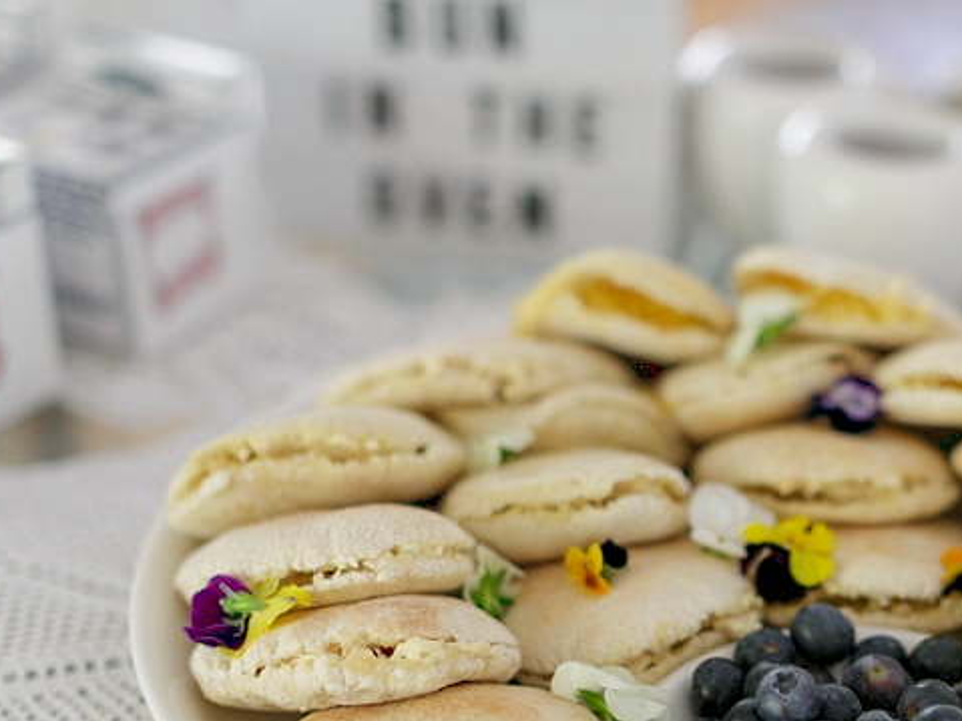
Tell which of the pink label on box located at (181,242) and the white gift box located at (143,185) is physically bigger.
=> white gift box
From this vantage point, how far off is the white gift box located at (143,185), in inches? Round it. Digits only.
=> 32
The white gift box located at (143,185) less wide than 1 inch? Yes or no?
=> no
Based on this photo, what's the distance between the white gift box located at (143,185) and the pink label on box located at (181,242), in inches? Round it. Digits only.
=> 2
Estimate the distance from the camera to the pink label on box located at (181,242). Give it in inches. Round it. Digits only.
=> 33
